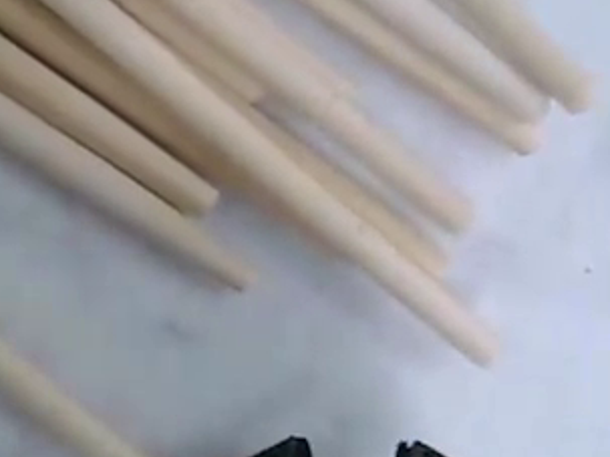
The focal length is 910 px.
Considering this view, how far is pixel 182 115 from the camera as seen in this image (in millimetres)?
128

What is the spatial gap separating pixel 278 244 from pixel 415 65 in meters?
0.035

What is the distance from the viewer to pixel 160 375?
0.132 metres

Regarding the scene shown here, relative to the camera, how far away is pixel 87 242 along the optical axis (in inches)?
5.08

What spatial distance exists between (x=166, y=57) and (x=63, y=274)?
33 mm

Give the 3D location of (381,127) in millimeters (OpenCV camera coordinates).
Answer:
(12, -15, 139)

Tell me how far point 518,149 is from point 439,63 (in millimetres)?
19

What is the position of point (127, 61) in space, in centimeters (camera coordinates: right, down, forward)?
(-2.4, -2.2, 12.5)

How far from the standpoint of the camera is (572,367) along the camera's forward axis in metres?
0.151

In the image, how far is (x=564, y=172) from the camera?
0.150 metres

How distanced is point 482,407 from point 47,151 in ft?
0.256

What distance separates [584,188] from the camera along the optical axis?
151 mm

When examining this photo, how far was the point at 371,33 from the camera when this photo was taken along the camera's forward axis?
14.1cm

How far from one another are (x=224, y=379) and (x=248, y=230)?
0.074 feet

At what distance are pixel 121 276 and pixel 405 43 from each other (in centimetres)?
5.5

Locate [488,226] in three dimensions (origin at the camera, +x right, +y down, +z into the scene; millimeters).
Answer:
(30, 0, 147)

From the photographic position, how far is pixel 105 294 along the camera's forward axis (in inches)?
5.09

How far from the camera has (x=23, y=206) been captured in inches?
5.02
